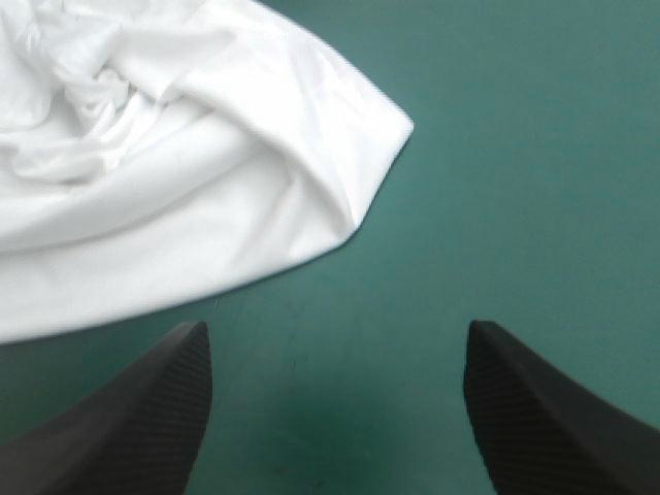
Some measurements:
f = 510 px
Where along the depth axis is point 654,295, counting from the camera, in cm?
Around 27.3 cm

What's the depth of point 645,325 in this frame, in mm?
Around 268 mm

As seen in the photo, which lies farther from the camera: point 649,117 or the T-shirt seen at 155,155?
Point 649,117

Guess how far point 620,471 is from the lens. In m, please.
Around 0.063 m

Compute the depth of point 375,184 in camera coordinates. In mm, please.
Around 287 mm

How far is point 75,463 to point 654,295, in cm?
Around 29.1 cm

